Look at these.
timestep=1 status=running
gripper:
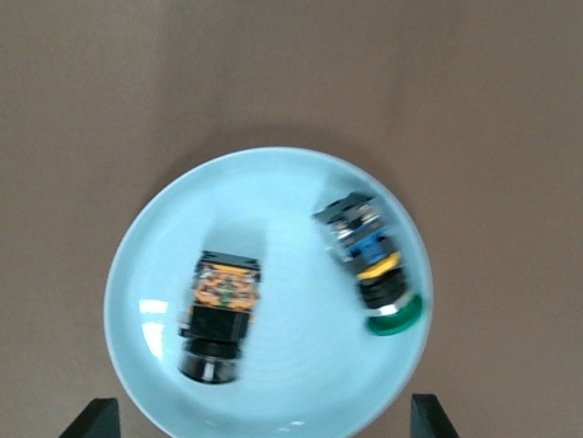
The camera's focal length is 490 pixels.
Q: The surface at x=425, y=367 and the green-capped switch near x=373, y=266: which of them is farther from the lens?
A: The surface at x=425, y=367
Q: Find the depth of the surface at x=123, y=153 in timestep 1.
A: 268 millimeters
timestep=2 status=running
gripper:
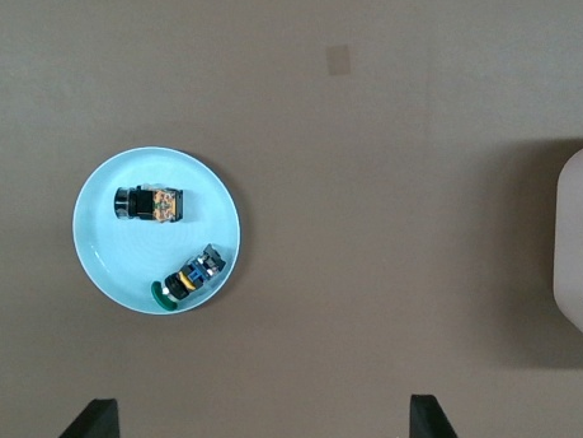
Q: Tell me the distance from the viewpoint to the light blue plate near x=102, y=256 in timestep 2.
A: 562 millimeters
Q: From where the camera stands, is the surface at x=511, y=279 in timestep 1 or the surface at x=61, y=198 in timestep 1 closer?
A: The surface at x=61, y=198 in timestep 1
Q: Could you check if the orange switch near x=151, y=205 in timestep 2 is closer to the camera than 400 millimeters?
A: No
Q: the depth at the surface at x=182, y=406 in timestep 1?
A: 291 millimeters
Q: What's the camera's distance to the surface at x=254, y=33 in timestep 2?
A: 515 millimeters
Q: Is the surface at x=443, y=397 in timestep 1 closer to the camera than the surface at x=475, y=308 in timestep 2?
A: Yes
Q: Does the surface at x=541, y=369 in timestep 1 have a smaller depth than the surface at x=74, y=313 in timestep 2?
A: Yes
